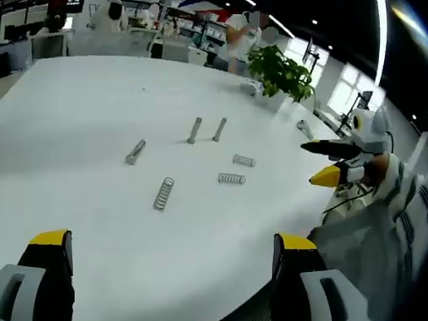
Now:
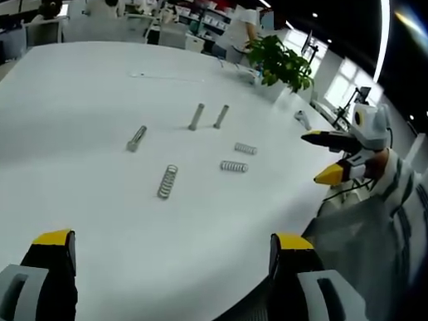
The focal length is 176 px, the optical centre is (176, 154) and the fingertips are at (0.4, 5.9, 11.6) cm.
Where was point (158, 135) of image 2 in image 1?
[156, 149]
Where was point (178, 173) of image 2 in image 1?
[174, 186]
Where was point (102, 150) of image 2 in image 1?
[102, 163]
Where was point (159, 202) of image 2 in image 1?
[156, 214]
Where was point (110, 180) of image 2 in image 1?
[109, 192]
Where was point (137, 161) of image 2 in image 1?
[135, 174]
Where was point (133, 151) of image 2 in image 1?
[131, 164]
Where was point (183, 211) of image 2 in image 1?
[179, 223]
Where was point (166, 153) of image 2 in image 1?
[164, 167]
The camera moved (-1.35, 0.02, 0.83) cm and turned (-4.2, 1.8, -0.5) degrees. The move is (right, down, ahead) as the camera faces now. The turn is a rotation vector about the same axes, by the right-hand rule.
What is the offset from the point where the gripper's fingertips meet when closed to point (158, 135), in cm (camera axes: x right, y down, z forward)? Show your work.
In image 1: (156, 149)
Lens distortion: small
With the camera's turn undone = (156, 149) rotated by (4.2, -1.8, 0.5) degrees = (150, 136)
Parallax in x = 150 - 158 = -8 px, too small to triangulate
Estimated depth ≈ 31.8 cm
Right of the camera ≈ -3.4 cm
Down from the camera ≈ -3.5 cm
Offset = (right, down, depth) - fingertips = (-3.4, -3.5, 31.8) - (0.4, 5.9, 11.6) = (-3.8, -9.4, 20.2) cm
Between the fingers? no
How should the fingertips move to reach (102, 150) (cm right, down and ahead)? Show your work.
In image 1: (102, 163)
Lens distortion: small
With the camera's turn undone = (102, 163) rotated by (4.2, -1.8, 0.5) degrees = (95, 149)
Parallax in x = 95 - 102 = -7 px, too small to triangulate
Estimated depth ≈ 25.4 cm
Right of the camera ≈ -11.4 cm
Down from the camera ≈ -0.6 cm
Offset = (right, down, depth) - fingertips = (-11.4, -0.6, 25.4) - (0.4, 5.9, 11.6) = (-11.8, -6.5, 13.8) cm
Between the fingers? no
